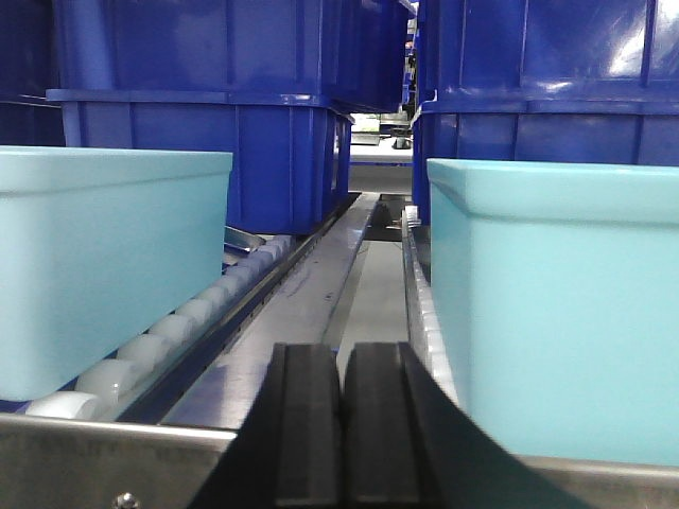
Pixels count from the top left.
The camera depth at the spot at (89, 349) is 0.28 m.
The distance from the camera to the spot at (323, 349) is 0.11 m.
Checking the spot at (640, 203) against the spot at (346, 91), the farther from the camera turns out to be the spot at (346, 91).
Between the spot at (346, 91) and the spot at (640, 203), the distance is 0.54 m.
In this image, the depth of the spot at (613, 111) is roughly 0.56 m.
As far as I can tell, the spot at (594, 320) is 0.21 m from the camera.
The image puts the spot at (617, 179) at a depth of 0.18 m.
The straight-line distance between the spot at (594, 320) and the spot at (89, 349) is 0.25 m.
